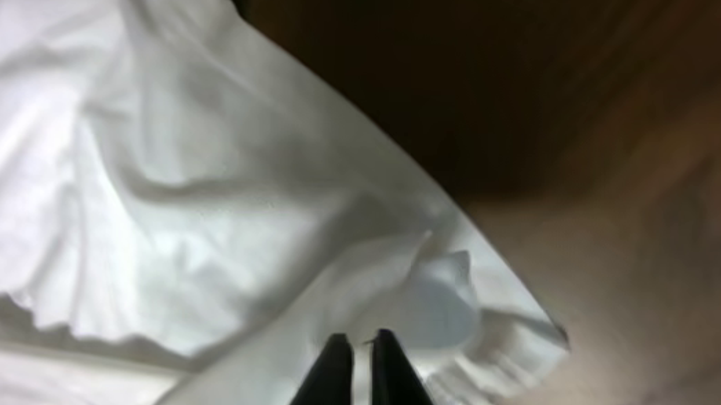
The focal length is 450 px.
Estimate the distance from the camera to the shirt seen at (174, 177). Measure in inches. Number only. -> 7.4
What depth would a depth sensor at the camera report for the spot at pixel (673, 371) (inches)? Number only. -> 5.6
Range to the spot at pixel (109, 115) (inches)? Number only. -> 7.5
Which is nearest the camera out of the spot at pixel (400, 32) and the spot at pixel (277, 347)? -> spot at pixel (400, 32)
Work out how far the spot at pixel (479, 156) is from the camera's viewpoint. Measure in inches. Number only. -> 6.0
